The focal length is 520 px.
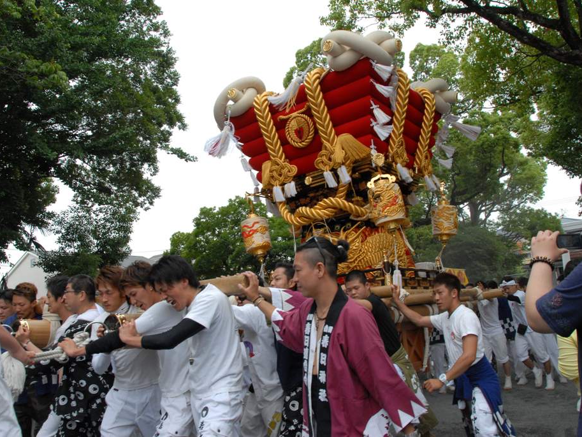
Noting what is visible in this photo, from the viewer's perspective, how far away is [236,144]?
894 centimetres

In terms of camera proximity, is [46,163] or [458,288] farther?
[46,163]

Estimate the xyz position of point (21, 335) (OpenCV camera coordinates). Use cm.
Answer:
(-182, 79, 353)

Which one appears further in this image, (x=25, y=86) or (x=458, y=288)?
(x=25, y=86)

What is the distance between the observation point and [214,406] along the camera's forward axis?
9.87 ft

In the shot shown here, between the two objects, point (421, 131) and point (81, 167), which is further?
point (81, 167)

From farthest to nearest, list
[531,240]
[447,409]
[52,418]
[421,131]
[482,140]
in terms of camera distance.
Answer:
[482,140]
[421,131]
[447,409]
[52,418]
[531,240]

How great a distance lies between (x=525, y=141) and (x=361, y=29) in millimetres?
9899

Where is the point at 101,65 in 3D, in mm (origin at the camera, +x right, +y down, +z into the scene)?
(-4471, -3601, 12350)

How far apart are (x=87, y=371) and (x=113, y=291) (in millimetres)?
611

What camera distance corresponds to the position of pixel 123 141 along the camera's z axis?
13.1 metres

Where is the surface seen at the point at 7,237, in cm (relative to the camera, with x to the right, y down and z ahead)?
(-629, 42, 1164)

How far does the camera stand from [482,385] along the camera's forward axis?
3.86 meters

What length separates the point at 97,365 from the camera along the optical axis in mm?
3565

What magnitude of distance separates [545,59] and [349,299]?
10.1 m

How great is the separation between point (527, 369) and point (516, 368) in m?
1.51

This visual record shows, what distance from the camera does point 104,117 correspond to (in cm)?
1326

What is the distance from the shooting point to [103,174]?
14.5 m

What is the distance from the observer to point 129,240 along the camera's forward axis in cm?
1692

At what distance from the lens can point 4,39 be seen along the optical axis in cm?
1067

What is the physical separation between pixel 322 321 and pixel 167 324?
1167mm

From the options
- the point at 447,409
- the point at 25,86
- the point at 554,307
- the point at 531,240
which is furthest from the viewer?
the point at 25,86

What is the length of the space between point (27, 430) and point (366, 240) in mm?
4709
